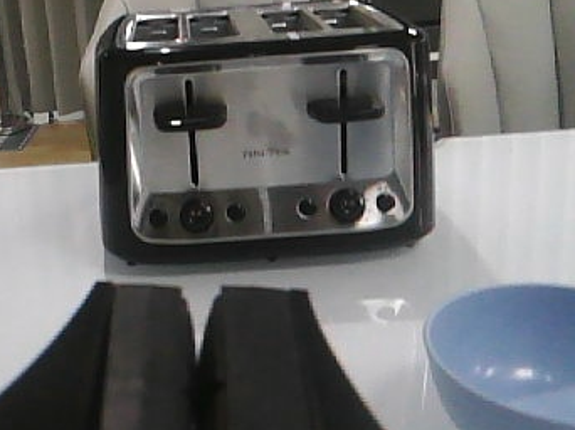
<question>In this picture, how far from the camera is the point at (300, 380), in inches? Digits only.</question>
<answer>3.7</answer>
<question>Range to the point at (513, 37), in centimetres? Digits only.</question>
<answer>144.2</answer>
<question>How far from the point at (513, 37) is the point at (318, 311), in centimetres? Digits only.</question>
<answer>100.0</answer>
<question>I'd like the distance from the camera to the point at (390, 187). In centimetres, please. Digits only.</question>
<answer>64.9</answer>
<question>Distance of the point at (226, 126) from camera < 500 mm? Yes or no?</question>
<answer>no</answer>
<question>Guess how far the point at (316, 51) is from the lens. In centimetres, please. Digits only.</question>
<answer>60.3</answer>
